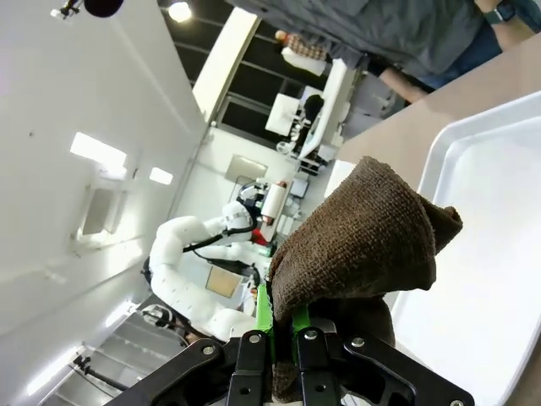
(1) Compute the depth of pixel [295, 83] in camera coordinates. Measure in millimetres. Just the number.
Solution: 6109
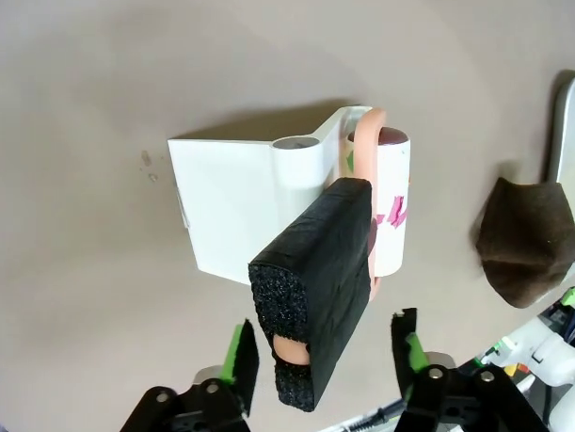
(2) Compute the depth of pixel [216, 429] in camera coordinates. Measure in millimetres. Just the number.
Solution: 81
